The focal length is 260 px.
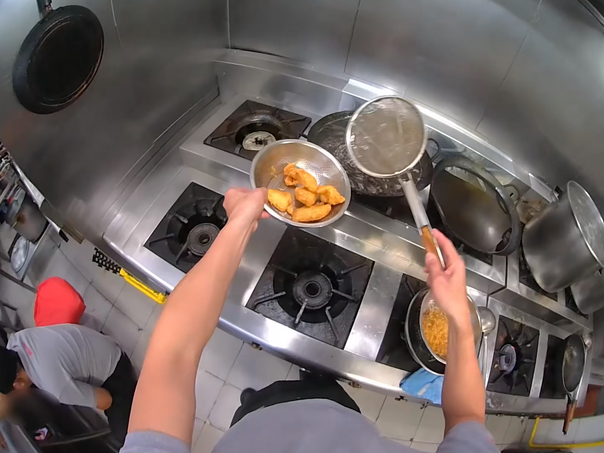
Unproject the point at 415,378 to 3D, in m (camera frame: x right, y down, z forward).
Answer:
(0.328, 0.451, 0.610)

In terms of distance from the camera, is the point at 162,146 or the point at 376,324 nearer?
the point at 376,324

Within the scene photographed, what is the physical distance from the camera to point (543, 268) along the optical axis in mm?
648

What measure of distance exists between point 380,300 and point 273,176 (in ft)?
1.556

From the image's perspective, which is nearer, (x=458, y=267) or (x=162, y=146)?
(x=458, y=267)

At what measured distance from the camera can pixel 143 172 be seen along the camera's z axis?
825 mm

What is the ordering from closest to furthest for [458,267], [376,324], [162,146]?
[458,267] → [376,324] → [162,146]

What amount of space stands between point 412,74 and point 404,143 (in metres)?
0.458

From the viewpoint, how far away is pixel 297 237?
812 mm

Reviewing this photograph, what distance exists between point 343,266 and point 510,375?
0.782m

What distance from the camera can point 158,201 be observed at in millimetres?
837

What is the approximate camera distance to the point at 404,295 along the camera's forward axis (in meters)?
0.747

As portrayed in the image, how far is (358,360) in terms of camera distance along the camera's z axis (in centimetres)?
64.7

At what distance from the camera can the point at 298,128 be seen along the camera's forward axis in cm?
88.9

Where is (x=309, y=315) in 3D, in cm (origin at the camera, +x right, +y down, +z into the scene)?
(1.9, 25.0, 69.5)

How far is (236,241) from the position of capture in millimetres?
389

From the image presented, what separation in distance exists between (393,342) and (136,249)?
2.904 feet

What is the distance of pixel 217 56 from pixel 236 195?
0.847m

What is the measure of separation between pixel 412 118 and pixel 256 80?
84.0 centimetres

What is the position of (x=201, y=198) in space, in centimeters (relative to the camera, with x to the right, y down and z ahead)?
(-34.8, -9.5, 84.5)

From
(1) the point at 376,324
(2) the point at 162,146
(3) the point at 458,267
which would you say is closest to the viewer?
(3) the point at 458,267

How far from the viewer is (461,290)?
0.353 metres
